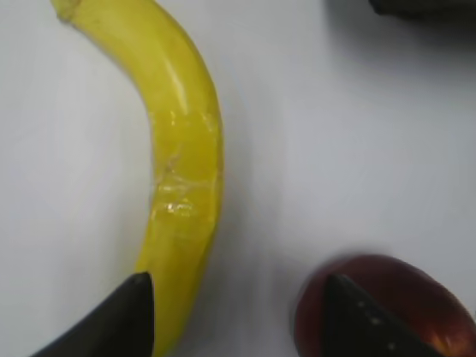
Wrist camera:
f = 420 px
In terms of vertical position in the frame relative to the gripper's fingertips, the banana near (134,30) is further up.
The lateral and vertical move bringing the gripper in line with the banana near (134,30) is 0.045 m left and 0.074 m up.
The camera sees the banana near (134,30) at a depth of 0.183 m.
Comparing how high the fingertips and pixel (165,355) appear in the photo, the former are higher.
